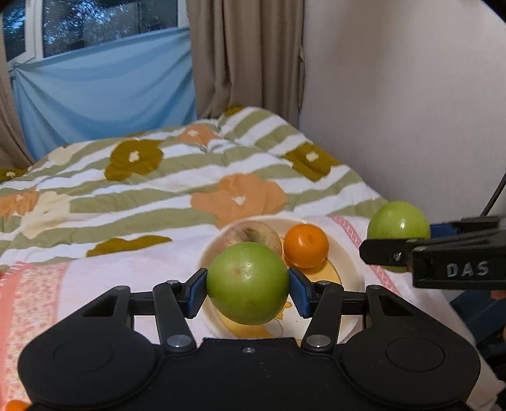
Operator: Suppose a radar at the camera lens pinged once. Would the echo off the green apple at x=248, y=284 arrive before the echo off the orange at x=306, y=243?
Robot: yes
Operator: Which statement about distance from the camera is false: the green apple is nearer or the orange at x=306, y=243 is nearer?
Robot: the orange is nearer
